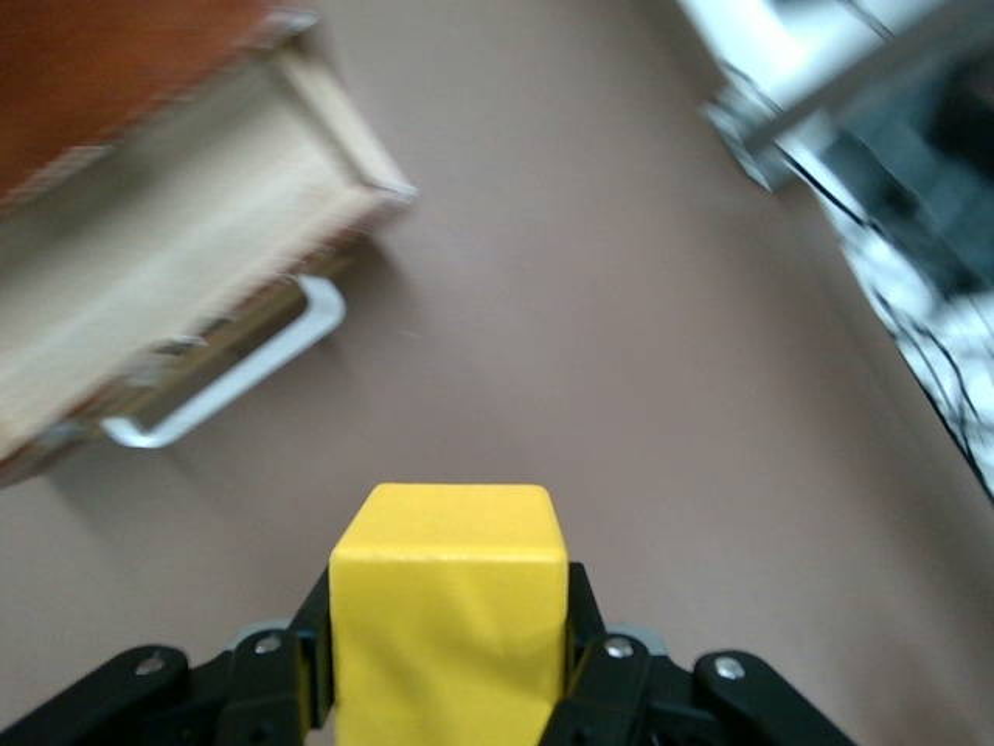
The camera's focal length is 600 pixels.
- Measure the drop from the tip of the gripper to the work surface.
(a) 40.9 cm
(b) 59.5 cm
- (a) 40.9 cm
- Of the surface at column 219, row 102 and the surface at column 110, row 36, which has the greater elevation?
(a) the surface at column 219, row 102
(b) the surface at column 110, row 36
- (b) the surface at column 110, row 36
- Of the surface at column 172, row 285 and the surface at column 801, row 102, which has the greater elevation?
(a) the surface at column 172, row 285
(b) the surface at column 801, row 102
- (a) the surface at column 172, row 285
